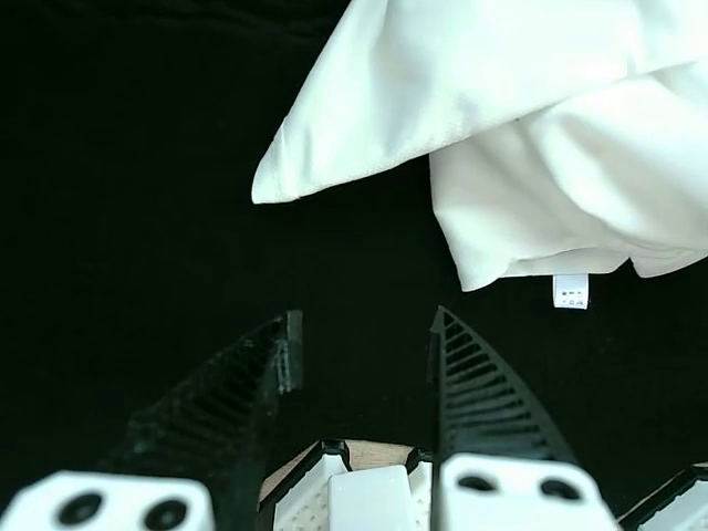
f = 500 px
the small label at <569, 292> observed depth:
24.7 cm
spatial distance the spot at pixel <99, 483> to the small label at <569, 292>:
22.8 cm
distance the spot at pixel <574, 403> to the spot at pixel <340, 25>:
22.2 cm
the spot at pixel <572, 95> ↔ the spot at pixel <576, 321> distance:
13.1 cm
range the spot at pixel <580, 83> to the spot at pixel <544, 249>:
8.3 cm
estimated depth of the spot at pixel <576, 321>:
25.9 cm
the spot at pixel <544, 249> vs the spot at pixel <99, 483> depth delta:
15.7 cm
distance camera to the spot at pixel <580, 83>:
16.8 cm
